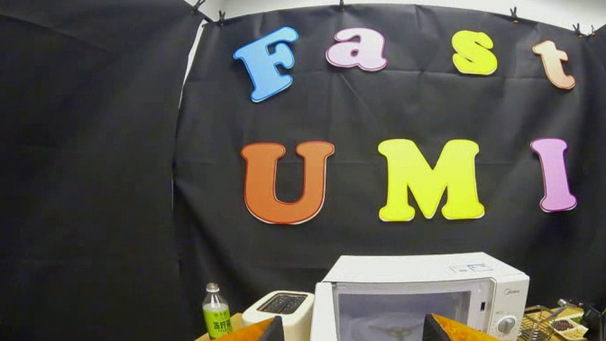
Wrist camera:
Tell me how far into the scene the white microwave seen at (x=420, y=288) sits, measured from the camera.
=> 42.6 cm or so.
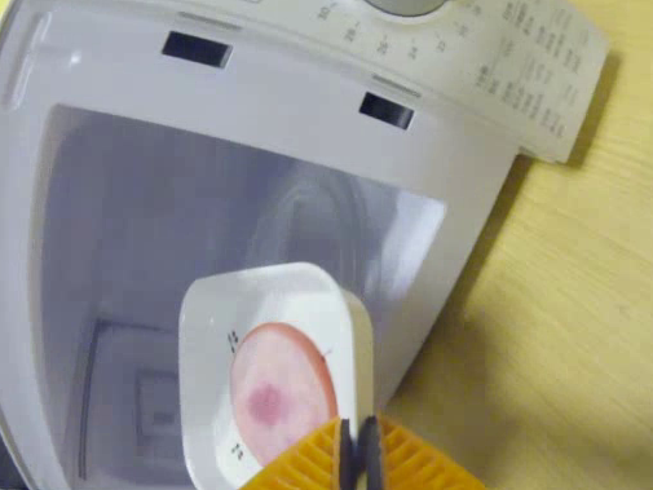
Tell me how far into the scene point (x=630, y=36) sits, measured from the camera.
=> 15.0 cm or so.
